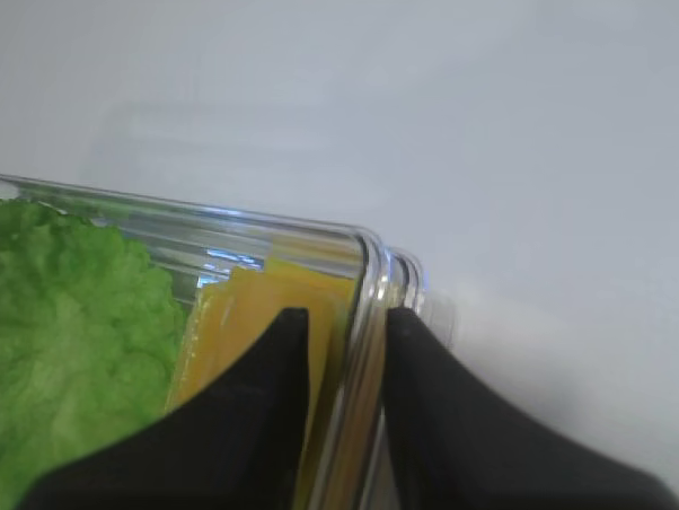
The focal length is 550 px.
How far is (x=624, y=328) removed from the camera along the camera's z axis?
0.520 ft

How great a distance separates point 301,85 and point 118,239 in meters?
0.101

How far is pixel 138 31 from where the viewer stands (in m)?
0.316

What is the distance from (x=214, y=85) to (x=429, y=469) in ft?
0.795

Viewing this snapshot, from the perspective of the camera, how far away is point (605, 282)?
0.164m

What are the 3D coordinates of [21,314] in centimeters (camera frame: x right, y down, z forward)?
(-12.9, 2.4, 22.8)

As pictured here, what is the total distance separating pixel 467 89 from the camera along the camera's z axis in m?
0.201

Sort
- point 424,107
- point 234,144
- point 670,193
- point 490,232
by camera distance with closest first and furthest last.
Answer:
point 670,193
point 490,232
point 424,107
point 234,144

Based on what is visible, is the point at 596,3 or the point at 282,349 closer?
the point at 282,349

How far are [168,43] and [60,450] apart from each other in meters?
0.207

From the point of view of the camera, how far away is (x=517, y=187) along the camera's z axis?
0.184 m

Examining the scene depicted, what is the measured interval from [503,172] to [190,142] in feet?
0.513

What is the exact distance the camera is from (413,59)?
21.7 cm

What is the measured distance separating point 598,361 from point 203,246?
0.137m

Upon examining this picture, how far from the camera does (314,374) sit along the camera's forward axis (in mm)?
133

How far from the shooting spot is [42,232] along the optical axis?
23.0cm

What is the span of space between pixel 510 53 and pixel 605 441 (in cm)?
13.2

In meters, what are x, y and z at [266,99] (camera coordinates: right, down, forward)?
(-0.033, -0.071, 0.252)

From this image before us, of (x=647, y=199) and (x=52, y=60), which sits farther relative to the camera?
(x=52, y=60)

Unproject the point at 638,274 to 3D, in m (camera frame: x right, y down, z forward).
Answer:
(0.087, 0.006, 0.160)

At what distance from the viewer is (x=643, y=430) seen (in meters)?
0.151

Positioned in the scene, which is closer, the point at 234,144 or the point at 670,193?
the point at 670,193

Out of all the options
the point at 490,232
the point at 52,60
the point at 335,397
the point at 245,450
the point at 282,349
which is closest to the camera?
the point at 245,450
